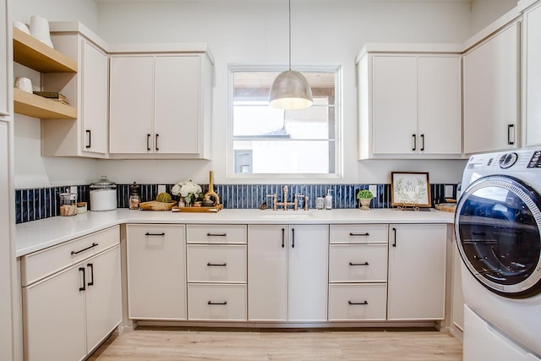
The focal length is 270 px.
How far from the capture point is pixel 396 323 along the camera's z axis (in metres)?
2.13

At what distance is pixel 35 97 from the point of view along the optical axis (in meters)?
1.68

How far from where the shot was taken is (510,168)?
1273mm

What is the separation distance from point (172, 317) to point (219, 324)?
365 mm

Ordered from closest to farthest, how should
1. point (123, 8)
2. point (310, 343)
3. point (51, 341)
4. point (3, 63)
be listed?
point (3, 63)
point (51, 341)
point (310, 343)
point (123, 8)

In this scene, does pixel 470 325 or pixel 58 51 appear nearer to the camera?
pixel 470 325

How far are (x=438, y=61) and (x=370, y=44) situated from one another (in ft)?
1.97

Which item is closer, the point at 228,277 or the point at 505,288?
the point at 505,288

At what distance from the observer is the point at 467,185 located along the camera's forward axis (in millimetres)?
1523

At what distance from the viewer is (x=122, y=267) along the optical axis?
2047 mm

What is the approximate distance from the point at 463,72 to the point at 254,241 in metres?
2.27

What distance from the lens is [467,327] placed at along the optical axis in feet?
5.11

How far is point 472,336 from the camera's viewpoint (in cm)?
150

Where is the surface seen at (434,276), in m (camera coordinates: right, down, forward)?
(1.23, 0.73, 2.04)

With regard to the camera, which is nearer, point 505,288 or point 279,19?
point 505,288

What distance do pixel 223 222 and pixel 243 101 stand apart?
52.5 inches

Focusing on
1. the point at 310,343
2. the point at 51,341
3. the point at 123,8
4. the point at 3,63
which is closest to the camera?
the point at 3,63

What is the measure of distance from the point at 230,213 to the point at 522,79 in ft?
7.61

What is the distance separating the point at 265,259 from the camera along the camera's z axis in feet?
6.66

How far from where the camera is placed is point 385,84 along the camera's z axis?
2.34 m

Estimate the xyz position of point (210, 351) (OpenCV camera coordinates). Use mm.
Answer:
(-421, 1188, 1889)

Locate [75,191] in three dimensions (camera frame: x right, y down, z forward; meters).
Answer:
(-1.69, 0.10, 2.36)

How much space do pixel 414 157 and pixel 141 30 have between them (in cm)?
285
